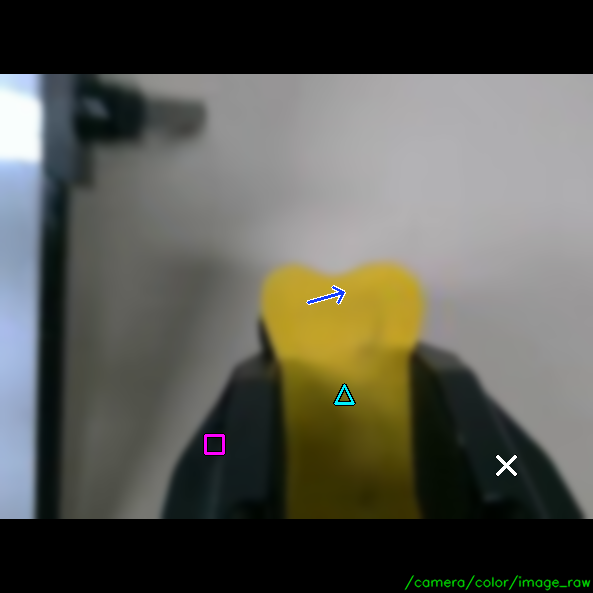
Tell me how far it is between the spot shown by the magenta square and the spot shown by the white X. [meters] around 0.039 m
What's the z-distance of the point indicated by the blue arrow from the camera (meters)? around 0.096 m
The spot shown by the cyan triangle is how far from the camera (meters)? around 0.090 m
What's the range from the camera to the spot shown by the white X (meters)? around 0.063 m
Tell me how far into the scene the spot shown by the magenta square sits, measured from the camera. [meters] around 0.068 m
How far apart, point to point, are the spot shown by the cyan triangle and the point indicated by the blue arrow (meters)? around 0.020 m
